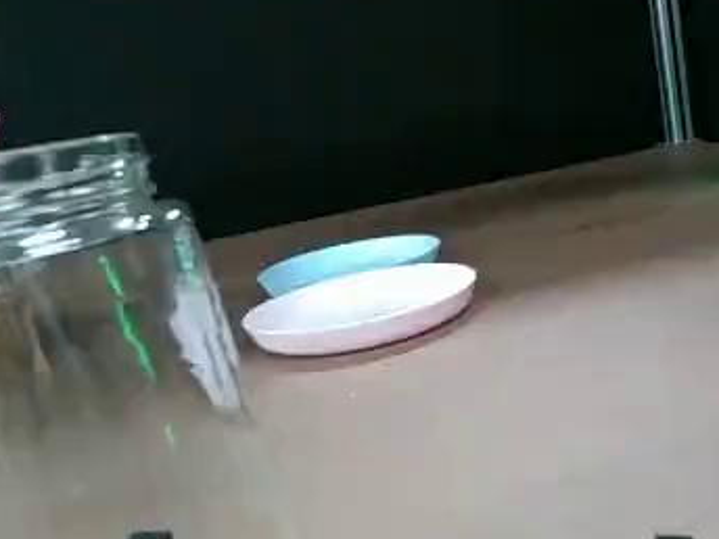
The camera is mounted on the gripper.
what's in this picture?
a clear glass jar sits on the left of a brownish tabletop, with a white shallow dish and a light blue one behind it against a dark background.
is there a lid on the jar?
no, the jar has no lid on it.
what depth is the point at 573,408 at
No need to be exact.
0.39 m
